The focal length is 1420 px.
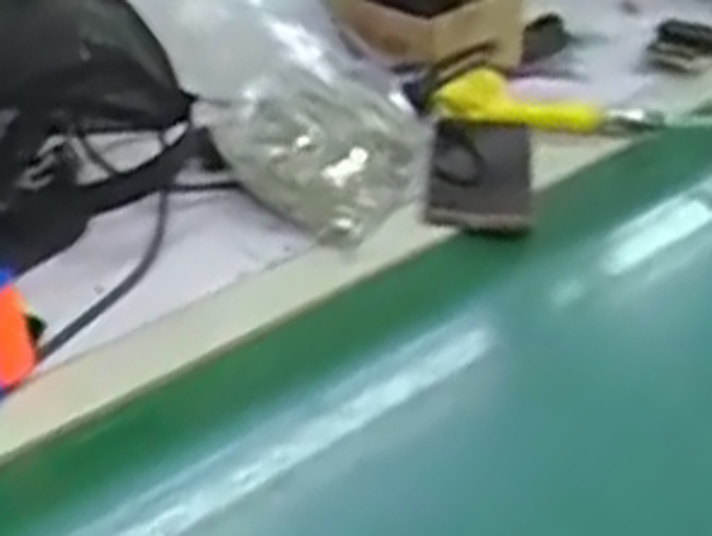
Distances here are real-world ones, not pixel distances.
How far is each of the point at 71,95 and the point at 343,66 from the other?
0.206 m

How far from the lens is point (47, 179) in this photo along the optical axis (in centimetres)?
105.7

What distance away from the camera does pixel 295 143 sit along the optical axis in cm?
102.7

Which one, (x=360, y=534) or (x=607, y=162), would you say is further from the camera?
(x=607, y=162)

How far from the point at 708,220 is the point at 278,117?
0.407 metres

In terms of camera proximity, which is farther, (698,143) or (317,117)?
(698,143)

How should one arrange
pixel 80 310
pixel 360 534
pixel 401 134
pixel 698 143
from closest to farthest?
pixel 360 534 → pixel 80 310 → pixel 401 134 → pixel 698 143

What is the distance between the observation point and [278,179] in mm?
1010

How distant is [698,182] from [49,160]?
53.1cm

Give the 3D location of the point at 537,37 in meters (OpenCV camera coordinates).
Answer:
(0.165, -0.211, 1.332)

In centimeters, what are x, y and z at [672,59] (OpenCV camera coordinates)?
(27.8, -18.4, 129.3)

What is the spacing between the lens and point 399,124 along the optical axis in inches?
40.57

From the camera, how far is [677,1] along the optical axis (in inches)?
58.95

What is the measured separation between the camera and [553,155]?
114.5cm

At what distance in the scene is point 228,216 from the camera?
996 mm

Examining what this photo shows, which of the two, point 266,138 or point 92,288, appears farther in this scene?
point 266,138

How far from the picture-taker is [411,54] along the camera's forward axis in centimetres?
119.5

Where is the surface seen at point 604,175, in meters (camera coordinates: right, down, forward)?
(0.206, -0.077, 1.207)

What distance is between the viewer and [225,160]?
1069 millimetres

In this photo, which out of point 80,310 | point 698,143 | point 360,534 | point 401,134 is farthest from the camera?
point 698,143

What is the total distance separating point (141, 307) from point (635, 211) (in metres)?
0.481

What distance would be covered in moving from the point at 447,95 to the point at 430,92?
0.015m

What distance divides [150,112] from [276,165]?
0.097 meters
